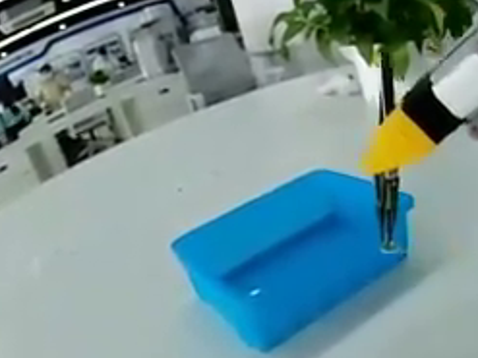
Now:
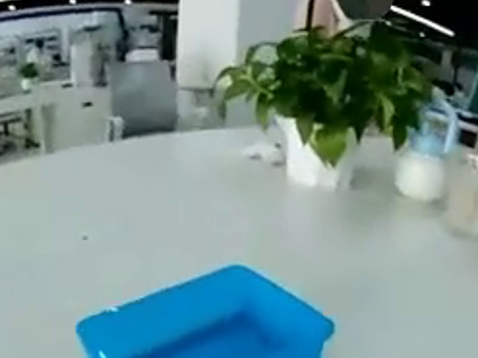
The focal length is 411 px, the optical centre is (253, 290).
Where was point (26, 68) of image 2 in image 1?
[95, 76]
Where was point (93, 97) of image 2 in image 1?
[169, 83]
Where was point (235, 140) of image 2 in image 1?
[310, 83]
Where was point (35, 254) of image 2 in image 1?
[135, 213]
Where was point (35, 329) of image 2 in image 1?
[141, 269]
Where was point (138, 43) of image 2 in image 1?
[198, 25]
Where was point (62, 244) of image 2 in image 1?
[160, 200]
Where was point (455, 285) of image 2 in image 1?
out of view
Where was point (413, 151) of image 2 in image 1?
out of view
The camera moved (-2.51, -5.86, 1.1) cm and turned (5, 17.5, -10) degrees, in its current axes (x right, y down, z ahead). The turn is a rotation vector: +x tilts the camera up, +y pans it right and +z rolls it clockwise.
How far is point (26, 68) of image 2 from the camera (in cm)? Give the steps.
Match in image 1: (95, 76)
Lens distortion: too large to triangulate
Estimated depth ≈ 348.1 cm
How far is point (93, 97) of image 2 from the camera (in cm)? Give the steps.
Match in image 1: (169, 83)
Lens distortion: too large to triangulate
Estimated depth ≈ 217.7 cm
